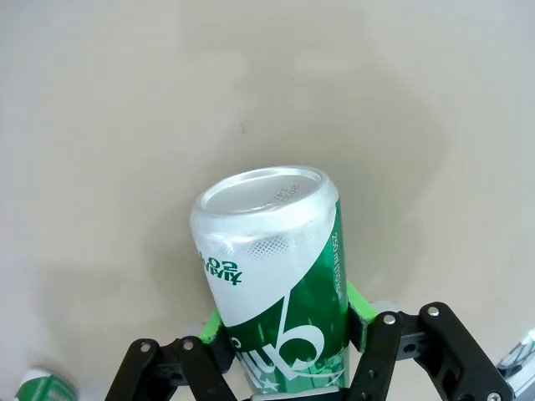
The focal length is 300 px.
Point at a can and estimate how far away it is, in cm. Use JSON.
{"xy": [266, 225], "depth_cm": 9.0}
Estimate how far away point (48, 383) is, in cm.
16.2
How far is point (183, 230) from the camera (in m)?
0.144
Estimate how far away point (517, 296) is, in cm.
19.3
